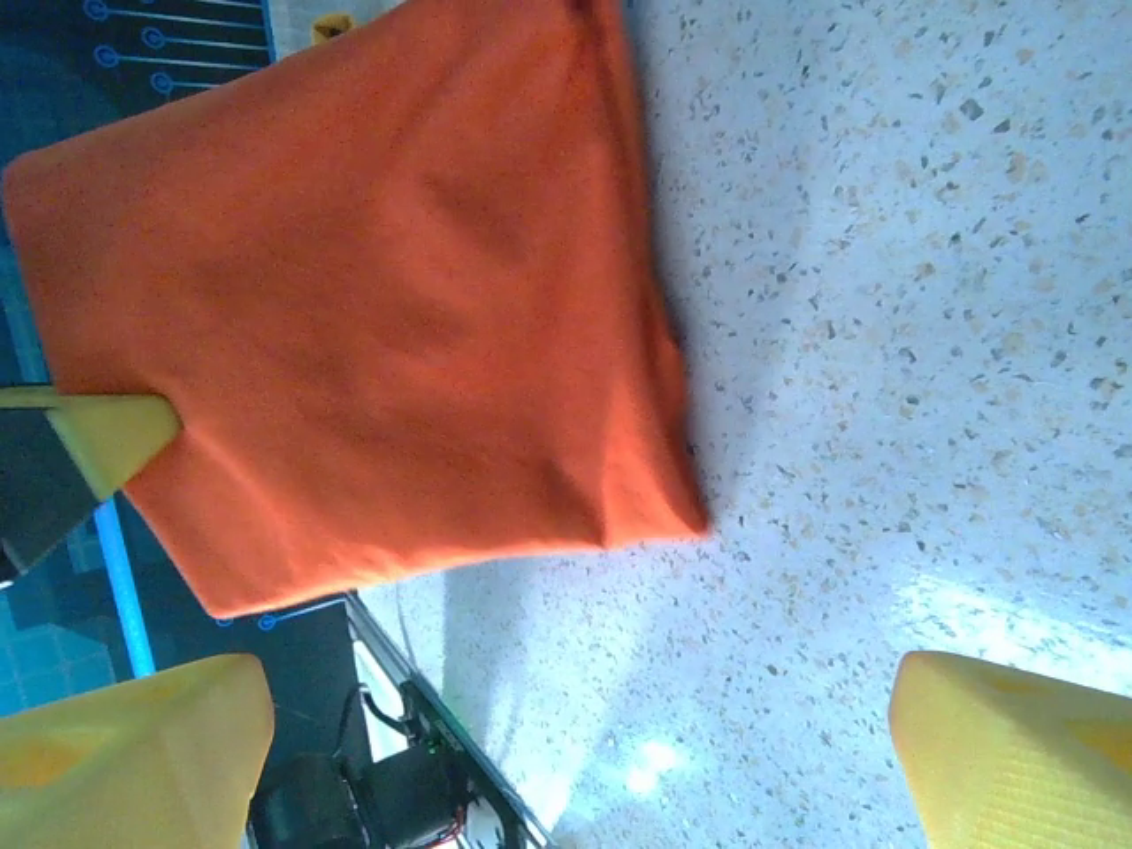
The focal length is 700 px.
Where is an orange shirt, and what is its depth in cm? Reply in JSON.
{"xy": [372, 301], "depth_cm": 24.0}
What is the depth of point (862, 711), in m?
0.19
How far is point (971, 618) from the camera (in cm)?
15.8
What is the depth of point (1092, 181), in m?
0.12
